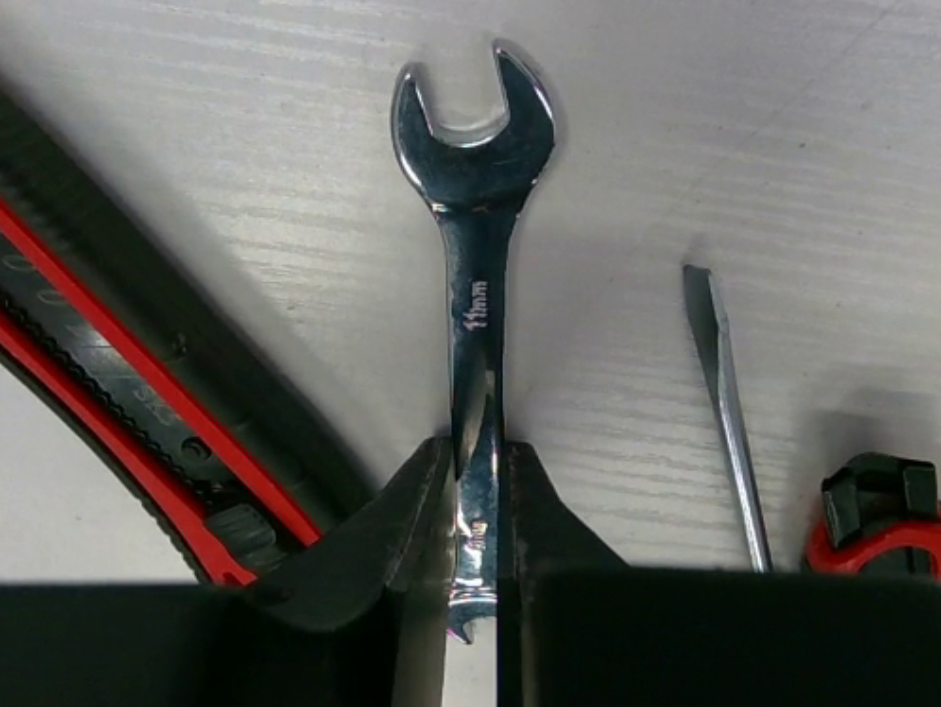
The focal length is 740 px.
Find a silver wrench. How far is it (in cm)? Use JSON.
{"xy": [477, 180], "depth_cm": 11.3}
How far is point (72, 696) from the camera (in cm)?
3.1
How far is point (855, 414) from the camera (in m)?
0.138
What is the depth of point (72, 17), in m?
0.104
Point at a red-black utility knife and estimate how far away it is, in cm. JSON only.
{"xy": [19, 248], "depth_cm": 10.8}
